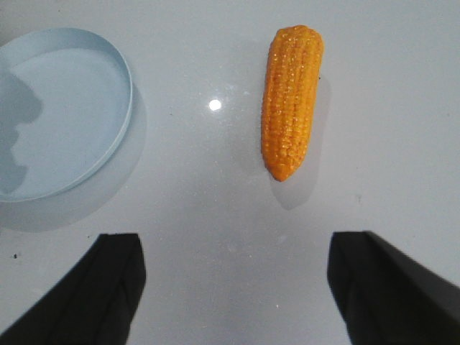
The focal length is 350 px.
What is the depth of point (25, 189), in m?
0.32
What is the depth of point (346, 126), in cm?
30.4
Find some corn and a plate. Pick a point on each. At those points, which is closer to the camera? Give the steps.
Corn: at (296, 48), depth ≈ 28.9 cm
Plate: at (66, 83), depth ≈ 36.1 cm
Comparison: 28.9 < 36.1
Closer to the camera: corn
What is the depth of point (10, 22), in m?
0.41
